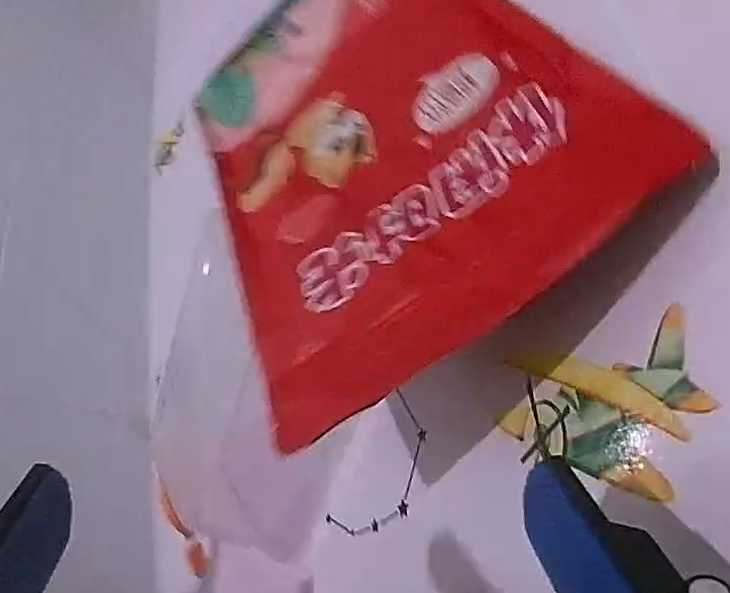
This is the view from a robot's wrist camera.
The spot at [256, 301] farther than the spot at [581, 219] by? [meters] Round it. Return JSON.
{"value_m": 0.06}
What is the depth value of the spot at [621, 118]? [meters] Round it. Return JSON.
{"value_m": 0.14}
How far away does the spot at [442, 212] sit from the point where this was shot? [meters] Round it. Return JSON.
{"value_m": 0.17}
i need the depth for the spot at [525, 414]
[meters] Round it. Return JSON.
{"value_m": 0.17}
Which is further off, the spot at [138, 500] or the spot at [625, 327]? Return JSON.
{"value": "spot at [138, 500]"}
